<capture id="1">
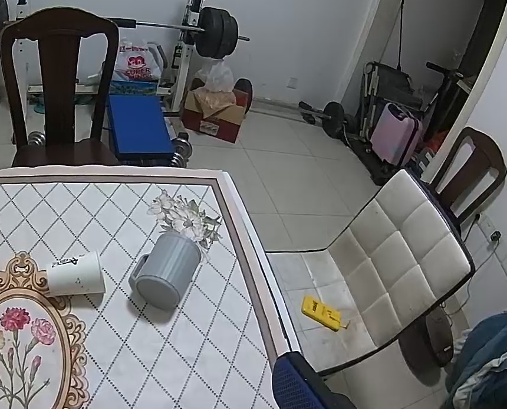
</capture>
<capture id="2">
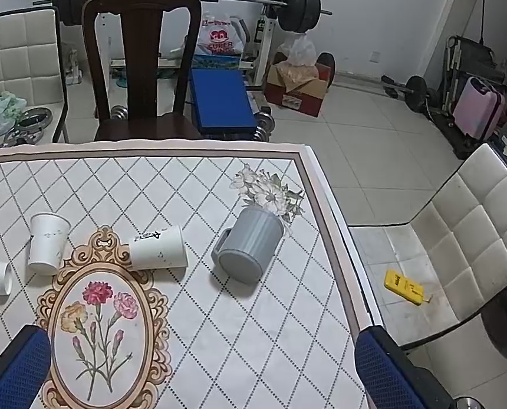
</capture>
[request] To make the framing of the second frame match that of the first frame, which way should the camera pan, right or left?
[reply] right
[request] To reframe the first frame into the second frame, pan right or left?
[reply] left
